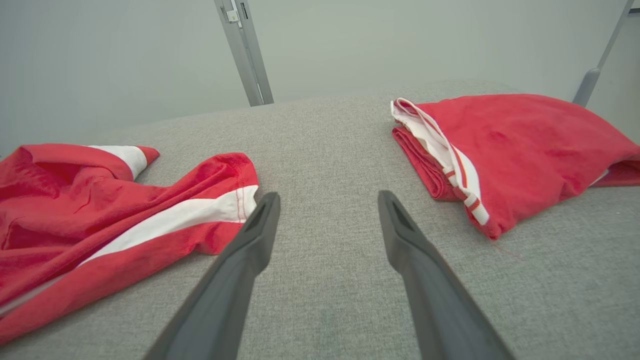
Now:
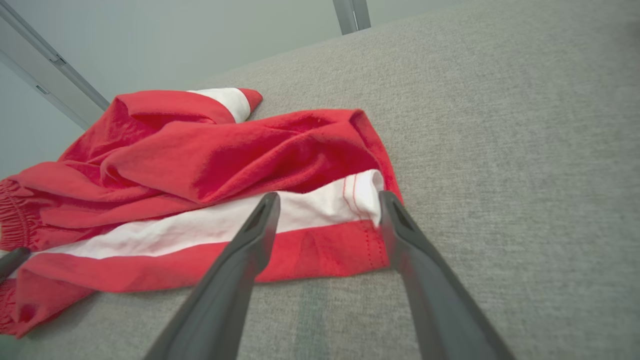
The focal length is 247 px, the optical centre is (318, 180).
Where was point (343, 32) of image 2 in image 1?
[249, 102]
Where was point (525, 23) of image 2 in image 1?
[338, 118]
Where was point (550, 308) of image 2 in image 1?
[295, 272]
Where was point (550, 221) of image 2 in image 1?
[307, 229]
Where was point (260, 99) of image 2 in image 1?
[157, 155]
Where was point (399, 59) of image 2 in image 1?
[262, 134]
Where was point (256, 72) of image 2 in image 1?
[159, 132]
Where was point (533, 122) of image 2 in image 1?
[317, 177]
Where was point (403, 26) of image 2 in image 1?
[273, 111]
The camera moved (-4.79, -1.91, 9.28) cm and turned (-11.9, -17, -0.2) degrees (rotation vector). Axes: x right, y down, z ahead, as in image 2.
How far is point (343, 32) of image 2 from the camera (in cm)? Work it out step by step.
Match in image 1: (249, 102)
Lens distortion: small
Corrected for the turn = (249, 102) rotated by (11.9, 17, 0.2) degrees = (322, 45)
Shift in x = 322 - 343 = -21 px
Pixels from centre = 322 - 318 = 4 px
Depth = (focal length × move right - pixels from centre × move ahead) / shift = (247 × (-4.79) - 4 × 9.28) / (-21) = (-1183.13 - 37.12) / (-21) = -1220.25 / (-21) = 58.1 cm
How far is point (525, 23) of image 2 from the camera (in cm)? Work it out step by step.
Match in image 1: (338, 118)
Lens distortion: too large to triangulate
Estimated depth ≈ 18.5 cm
